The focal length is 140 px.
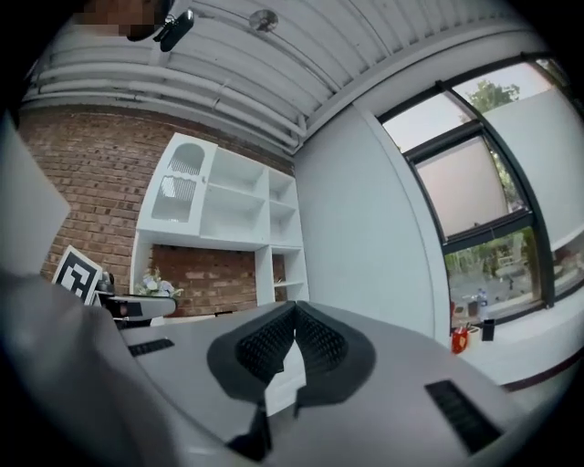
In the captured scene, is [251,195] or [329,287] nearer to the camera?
[251,195]

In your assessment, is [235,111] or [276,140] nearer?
[235,111]

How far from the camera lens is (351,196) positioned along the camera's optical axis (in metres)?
1.100

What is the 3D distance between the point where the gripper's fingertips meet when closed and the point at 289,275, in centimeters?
100.6

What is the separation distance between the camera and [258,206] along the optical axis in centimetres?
101.1

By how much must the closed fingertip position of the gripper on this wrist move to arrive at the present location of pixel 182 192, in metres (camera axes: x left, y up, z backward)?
(0.651, 0.289, -0.554)

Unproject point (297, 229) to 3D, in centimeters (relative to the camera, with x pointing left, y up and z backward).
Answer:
(-2.9, 2.9, -108.6)

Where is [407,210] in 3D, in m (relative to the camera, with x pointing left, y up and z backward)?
(-0.756, 0.153, -0.765)

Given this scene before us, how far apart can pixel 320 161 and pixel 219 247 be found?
134.2 centimetres

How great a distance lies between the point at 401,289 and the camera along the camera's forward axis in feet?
2.367

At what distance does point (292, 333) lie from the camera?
3.82 inches

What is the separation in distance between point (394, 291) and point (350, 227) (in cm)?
57.2

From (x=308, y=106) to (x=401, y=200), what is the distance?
1599mm

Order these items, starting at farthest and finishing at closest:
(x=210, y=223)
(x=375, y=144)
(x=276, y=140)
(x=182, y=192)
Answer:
(x=276, y=140), (x=375, y=144), (x=210, y=223), (x=182, y=192)

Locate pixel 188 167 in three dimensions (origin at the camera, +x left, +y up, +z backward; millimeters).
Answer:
(640, 398, -666)

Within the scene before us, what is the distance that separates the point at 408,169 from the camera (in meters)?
0.768

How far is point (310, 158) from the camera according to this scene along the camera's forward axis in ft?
5.174

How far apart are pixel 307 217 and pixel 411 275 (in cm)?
106.7

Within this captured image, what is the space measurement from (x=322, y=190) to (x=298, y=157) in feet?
2.506

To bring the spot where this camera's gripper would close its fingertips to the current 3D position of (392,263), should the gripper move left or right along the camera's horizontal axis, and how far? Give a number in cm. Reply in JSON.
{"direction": "right", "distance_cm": 66.3}

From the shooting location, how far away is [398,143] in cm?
106.5

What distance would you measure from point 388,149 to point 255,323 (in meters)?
1.342

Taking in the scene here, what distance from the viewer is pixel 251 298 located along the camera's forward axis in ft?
3.159

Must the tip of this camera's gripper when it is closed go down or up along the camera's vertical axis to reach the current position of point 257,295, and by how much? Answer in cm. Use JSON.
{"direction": "down", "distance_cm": 38.5}

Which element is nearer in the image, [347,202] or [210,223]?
[210,223]

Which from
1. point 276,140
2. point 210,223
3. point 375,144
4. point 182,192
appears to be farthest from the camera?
point 276,140

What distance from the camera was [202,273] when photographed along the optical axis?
2.626 ft
